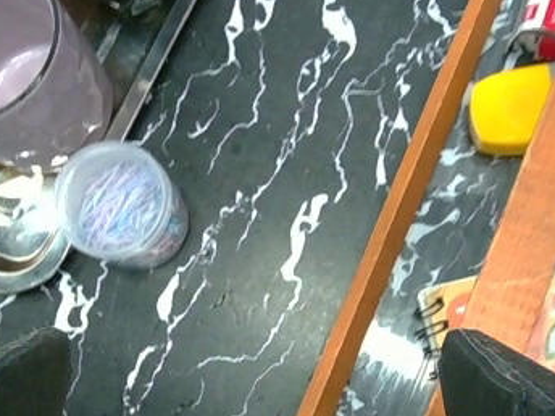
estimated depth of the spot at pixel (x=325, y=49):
385 millimeters
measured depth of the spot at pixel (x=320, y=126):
373 millimeters
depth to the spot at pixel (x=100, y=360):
351 millimeters
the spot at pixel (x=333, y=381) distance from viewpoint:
311 millimeters
